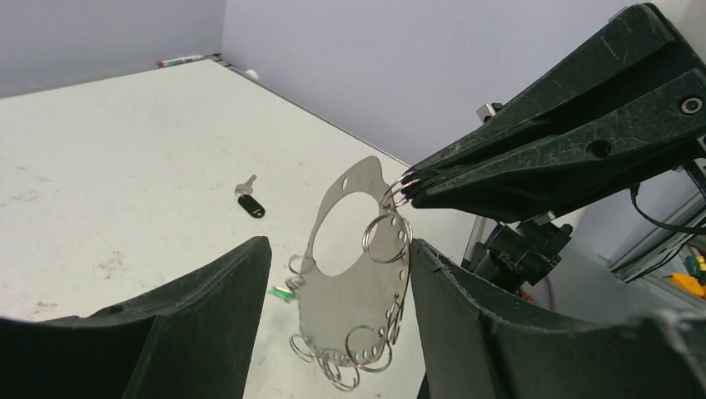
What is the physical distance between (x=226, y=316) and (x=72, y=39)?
743 mm

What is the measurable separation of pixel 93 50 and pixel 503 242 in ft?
2.50

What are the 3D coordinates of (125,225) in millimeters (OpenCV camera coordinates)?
(-270, 26, 427)

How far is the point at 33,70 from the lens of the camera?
583 millimetres

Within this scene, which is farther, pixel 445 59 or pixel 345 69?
pixel 345 69

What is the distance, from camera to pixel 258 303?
13.2 centimetres

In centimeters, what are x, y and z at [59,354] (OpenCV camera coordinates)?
(-3.9, 2.0, 4.8)

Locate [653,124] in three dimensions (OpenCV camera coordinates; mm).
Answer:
(120, -32, 141)

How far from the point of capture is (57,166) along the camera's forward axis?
1.518 feet

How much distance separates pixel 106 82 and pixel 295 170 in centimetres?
38.2

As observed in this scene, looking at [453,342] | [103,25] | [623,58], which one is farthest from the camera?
[103,25]

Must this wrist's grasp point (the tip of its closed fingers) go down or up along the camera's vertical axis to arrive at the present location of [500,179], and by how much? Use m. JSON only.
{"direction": "up", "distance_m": 0.028}

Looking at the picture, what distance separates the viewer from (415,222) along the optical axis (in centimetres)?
61.9

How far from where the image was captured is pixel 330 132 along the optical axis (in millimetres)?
765

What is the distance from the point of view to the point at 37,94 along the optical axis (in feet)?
1.83

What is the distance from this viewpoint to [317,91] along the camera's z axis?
2.799 ft

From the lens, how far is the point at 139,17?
2.258 ft

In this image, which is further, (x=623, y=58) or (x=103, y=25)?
(x=103, y=25)

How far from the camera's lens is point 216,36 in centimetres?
88.9

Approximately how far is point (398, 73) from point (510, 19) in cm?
22.6

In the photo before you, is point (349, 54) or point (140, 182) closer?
point (140, 182)

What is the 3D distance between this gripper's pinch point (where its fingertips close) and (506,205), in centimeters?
9.7

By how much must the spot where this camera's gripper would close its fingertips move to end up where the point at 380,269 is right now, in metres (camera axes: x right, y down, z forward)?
(0.019, 0.015, 0.024)

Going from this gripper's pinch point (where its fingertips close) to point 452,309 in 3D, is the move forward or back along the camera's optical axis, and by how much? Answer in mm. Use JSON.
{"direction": "back", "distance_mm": 63}

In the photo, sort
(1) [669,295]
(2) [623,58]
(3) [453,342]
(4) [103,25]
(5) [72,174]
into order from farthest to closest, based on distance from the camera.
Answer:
(1) [669,295], (4) [103,25], (5) [72,174], (2) [623,58], (3) [453,342]

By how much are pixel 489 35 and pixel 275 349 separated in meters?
0.63

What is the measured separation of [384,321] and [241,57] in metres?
0.90
